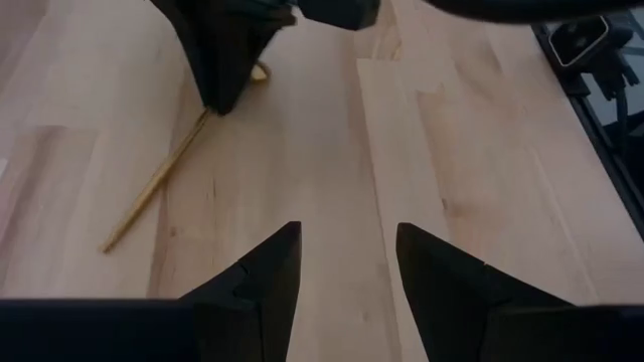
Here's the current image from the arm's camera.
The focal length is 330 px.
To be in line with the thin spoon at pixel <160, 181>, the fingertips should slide 11.4 cm to the left.
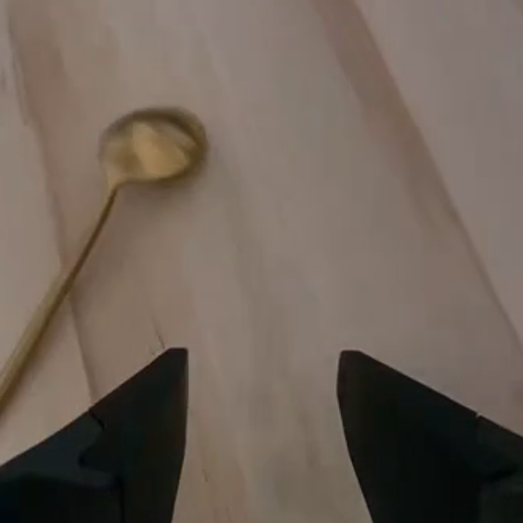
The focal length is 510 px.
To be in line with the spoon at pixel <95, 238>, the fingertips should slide 6.0 cm to the left.
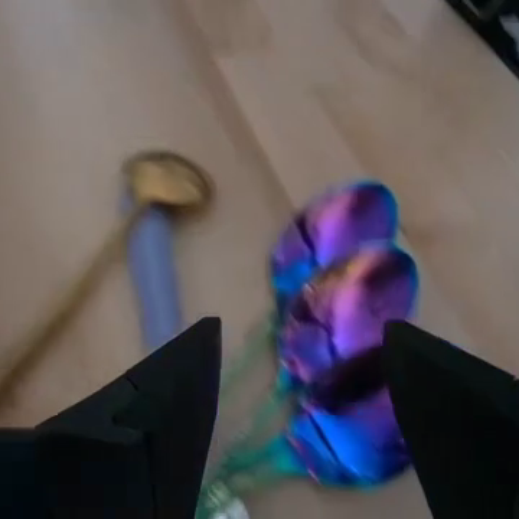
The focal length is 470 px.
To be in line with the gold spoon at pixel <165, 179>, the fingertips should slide 5.6 cm to the left.
